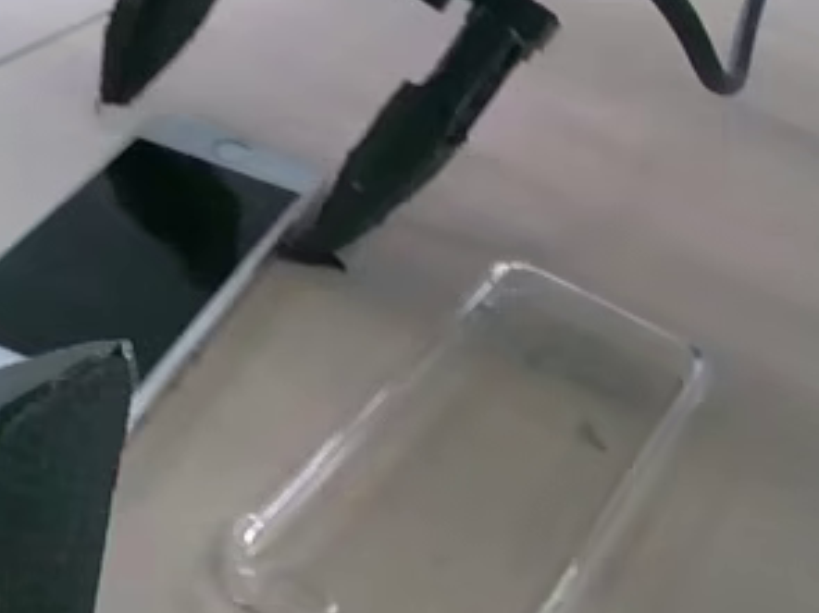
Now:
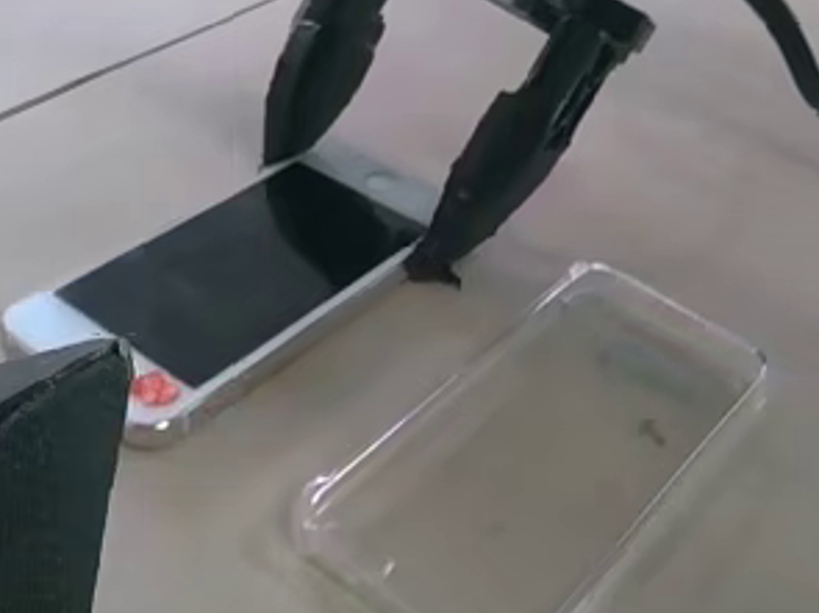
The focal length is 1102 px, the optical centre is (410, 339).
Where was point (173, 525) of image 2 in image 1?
hidden
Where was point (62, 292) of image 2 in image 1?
out of view
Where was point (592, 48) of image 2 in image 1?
[500, 45]
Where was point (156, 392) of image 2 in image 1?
hidden
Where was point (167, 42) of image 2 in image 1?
[37, 43]
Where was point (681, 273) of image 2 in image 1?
[602, 267]
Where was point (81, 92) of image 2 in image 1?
out of view
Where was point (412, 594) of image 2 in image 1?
out of view
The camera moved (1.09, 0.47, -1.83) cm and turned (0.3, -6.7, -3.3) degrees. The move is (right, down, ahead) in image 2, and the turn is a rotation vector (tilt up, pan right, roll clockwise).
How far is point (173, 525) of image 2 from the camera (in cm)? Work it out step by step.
Match in image 1: hidden, so can't triangulate
Depth ≈ 22.2 cm
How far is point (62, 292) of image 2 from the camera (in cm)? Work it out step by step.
Match in image 1: out of view, so can't triangulate
Depth ≈ 25.7 cm
